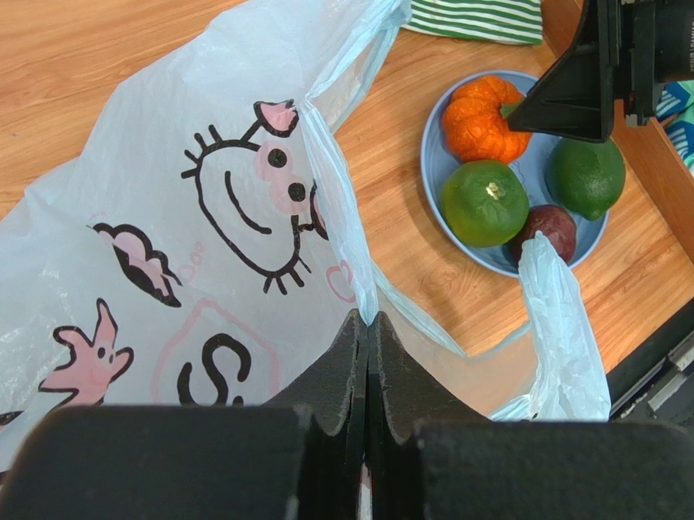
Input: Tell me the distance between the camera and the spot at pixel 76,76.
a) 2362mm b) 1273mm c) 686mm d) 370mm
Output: d)
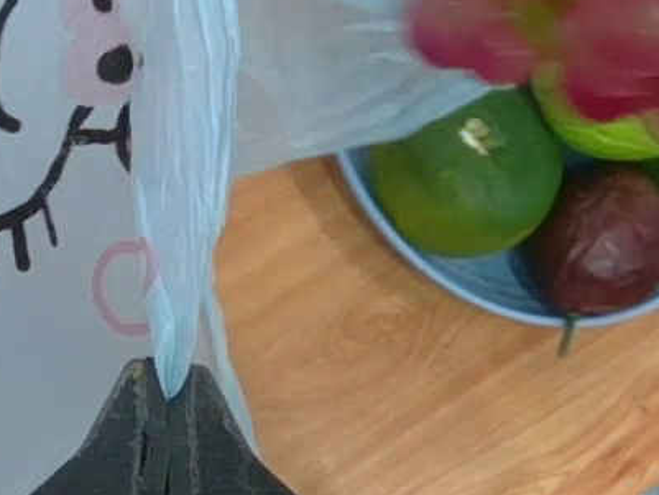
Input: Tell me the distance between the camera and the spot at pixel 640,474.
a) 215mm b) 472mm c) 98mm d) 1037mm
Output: b)
